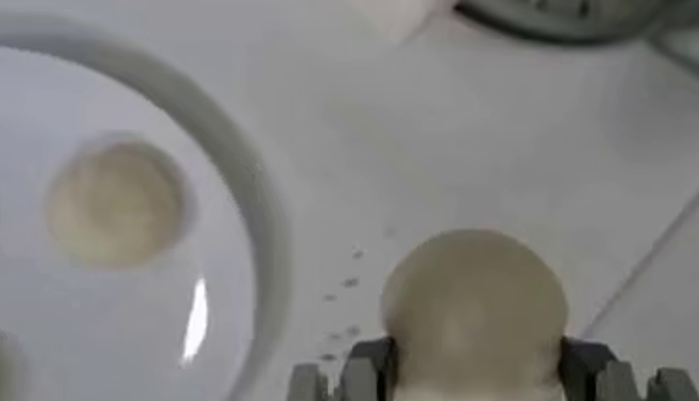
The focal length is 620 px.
**Question:** What's the depth to the spot at pixel column 4, row 302 in millimetres? A rough figure will do. Just the number.
**Answer:** 488

**Question:** Which object has the greater depth, the spot at pixel column 253, row 171 or the spot at pixel column 677, row 396?
**Answer:** spot at pixel column 253, row 171

**Question:** Can you tell how far the spot at pixel column 338, row 2 is from the camera in millimetres? A rough figure will do. Just the number.
**Answer:** 463

